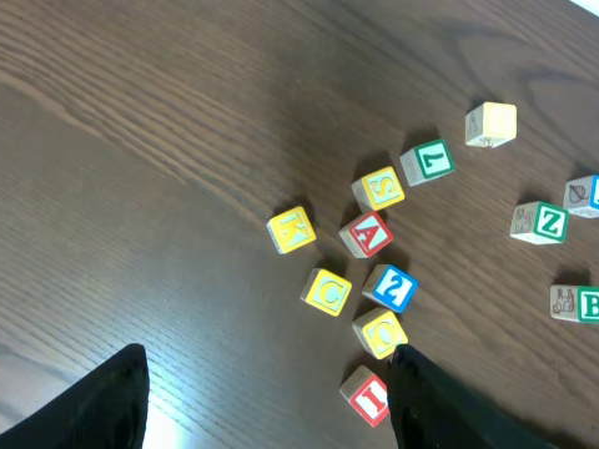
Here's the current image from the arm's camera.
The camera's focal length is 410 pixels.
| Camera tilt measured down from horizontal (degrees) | 79 |
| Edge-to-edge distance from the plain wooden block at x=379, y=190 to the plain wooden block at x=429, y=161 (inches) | 0.8 |
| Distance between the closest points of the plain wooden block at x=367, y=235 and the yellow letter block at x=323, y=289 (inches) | 0.9 |
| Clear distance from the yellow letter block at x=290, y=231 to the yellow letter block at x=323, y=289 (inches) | 0.9 |
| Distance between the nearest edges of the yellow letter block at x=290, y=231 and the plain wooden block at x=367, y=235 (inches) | 1.0 |
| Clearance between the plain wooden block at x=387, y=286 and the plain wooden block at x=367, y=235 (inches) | 0.5 |
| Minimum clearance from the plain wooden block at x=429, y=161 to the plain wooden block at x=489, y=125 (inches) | 1.4 |
